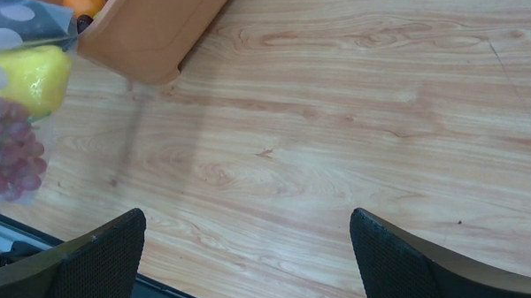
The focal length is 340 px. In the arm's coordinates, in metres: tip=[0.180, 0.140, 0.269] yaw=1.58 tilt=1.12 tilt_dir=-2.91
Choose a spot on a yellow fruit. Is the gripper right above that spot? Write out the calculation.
Yellow fruit: at (36, 71)
Going straight down, the gripper lands at: (347, 234)
Error right in the image ≈ -0.222 m
Error up in the image ≈ 0.139 m
Image right, in the arm's axes = (cos(yaw), sin(yaw)) = (cos(1.58), sin(1.58)) = (-0.009, 1.000)
Image up, in the arm's axes = (-sin(yaw), cos(yaw)) = (-1.000, -0.009)
Move = error right * image right + error up * image up = -0.222 * (-0.009, 1.000) + 0.139 * (-1.000, -0.009) = (-0.137, -0.223) m
New position = tip + move = (0.180, 0.140) + (-0.137, -0.223) = (0.043, -0.083) m
Length of the move = sqrt((-0.137)^2 + (-0.223)^2) = 0.262 m
Lined up (within 0.02 m)? 0.262 >= 0.02, so no
